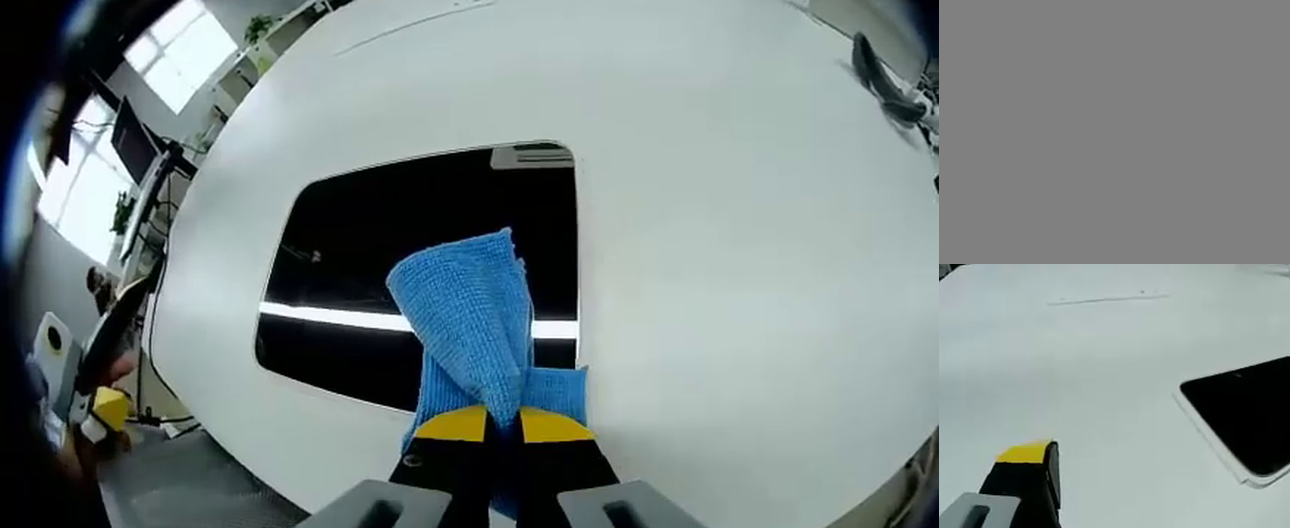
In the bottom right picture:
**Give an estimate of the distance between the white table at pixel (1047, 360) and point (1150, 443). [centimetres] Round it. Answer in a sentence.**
I'd say 22 cm.

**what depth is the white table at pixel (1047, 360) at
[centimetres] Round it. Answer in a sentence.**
The camera is 40 cm from the white table at pixel (1047, 360).

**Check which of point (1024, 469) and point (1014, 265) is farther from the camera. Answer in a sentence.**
I'd go with point (1014, 265).

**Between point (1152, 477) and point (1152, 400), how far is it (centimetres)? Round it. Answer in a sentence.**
I get 11 cm.

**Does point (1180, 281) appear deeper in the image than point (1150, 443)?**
yes

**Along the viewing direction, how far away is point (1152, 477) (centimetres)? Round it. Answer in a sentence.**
I'd estimate 23 cm.

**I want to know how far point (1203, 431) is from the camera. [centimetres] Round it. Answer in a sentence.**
I'd estimate 27 cm.

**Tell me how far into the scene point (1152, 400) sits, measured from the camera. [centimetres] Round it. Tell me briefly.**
32 cm or so.

